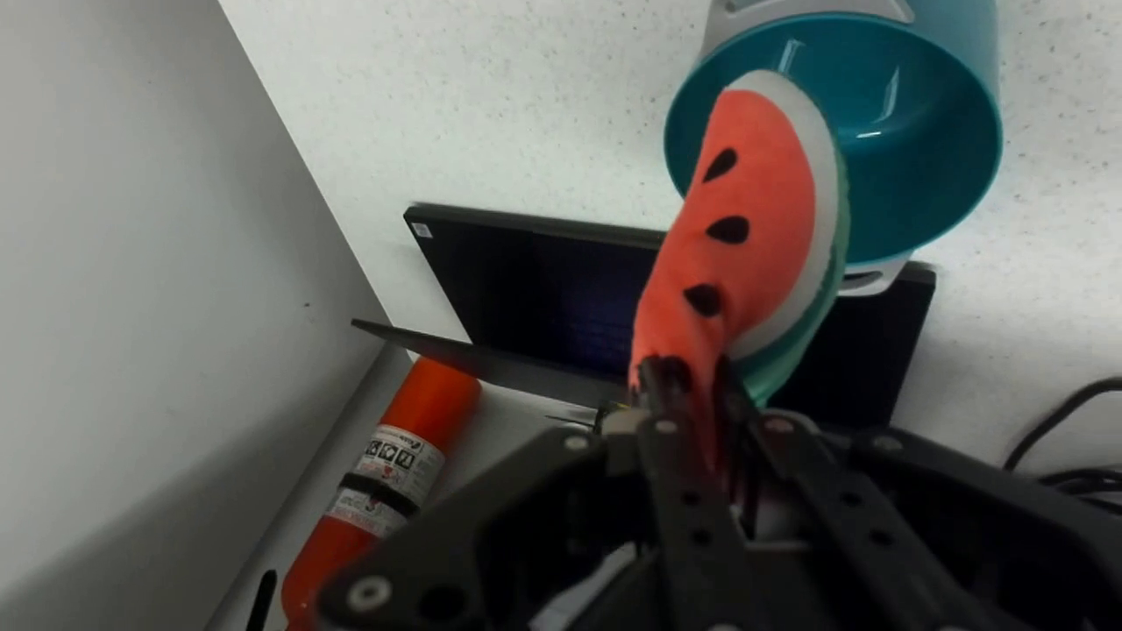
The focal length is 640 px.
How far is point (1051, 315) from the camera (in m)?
0.348
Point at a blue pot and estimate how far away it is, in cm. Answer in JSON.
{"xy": [924, 167], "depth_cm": 25.9}
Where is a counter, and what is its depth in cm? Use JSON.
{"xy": [543, 122], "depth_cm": 37.9}
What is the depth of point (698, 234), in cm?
17.3
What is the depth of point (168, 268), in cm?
50.0
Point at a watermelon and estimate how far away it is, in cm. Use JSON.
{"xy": [759, 197], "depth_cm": 17.0}
